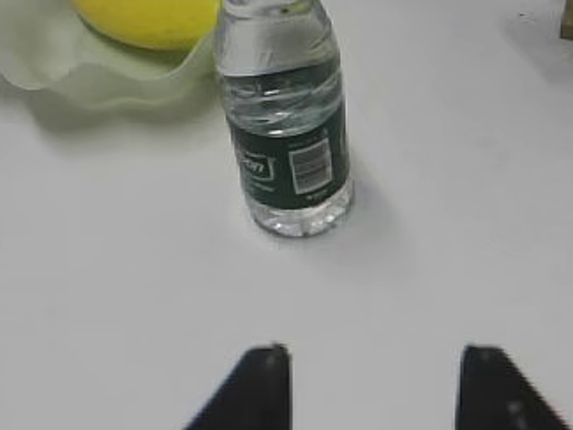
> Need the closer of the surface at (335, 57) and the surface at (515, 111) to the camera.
the surface at (335, 57)
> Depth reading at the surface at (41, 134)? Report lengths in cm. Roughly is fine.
54 cm
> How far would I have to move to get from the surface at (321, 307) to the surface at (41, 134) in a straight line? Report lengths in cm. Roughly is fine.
22 cm
